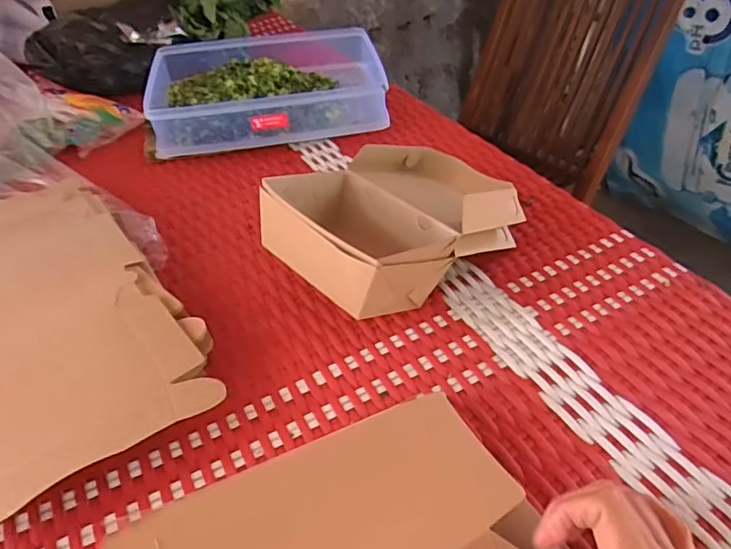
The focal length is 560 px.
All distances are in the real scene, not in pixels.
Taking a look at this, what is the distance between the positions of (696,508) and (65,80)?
88.1 centimetres

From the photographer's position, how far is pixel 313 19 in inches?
52.68

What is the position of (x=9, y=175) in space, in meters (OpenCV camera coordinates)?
(-0.374, -0.104, 0.605)

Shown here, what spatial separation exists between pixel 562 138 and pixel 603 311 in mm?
854

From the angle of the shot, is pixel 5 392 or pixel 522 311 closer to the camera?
pixel 5 392

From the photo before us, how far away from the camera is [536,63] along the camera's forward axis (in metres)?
1.23

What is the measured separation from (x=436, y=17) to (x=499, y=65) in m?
0.34

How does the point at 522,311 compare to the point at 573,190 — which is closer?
the point at 522,311

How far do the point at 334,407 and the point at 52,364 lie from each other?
0.635 ft

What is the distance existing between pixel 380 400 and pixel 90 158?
19.38 inches

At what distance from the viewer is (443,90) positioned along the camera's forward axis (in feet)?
5.37

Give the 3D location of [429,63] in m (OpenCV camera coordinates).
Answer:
(0.185, -0.602, 1.603)

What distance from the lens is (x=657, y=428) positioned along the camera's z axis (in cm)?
35.0

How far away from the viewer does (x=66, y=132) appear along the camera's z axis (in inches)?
27.13

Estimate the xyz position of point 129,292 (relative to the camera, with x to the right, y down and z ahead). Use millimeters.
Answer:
(-180, 14, 437)

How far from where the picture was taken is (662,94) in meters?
1.44

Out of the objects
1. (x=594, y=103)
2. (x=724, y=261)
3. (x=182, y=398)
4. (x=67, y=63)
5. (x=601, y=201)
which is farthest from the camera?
(x=601, y=201)

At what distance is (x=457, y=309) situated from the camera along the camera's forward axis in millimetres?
447

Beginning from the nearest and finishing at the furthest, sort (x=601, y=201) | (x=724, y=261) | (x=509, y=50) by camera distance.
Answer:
(x=509, y=50), (x=724, y=261), (x=601, y=201)

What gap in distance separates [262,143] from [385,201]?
24.9 centimetres

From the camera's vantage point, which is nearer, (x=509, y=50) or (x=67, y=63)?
(x=67, y=63)

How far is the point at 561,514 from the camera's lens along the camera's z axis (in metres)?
0.26

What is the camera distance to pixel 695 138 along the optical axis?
1.45 metres
